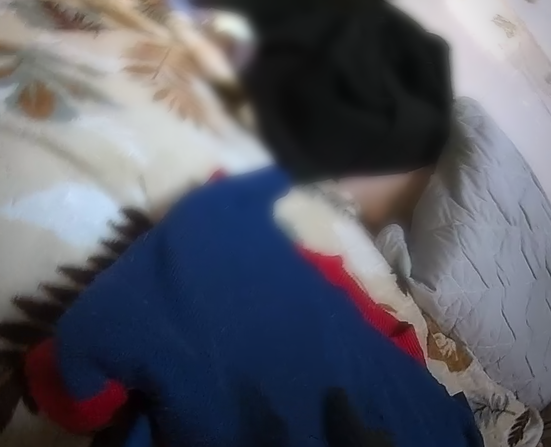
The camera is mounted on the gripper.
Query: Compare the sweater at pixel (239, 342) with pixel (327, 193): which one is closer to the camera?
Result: the sweater at pixel (239, 342)
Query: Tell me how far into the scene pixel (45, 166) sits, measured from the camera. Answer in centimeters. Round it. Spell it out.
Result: eighteen centimetres
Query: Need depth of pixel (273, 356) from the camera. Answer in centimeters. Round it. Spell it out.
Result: seventeen centimetres
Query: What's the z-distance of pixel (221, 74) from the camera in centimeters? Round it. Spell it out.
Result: forty-five centimetres
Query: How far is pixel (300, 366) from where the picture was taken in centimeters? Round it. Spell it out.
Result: eighteen centimetres
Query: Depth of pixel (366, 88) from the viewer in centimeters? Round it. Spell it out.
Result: fifty-four centimetres
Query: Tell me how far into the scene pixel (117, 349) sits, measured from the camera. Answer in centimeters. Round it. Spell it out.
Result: eleven centimetres
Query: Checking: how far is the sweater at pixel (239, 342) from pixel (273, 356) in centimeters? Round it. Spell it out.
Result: two centimetres
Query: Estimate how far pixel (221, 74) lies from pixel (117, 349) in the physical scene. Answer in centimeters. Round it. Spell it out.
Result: forty-one centimetres
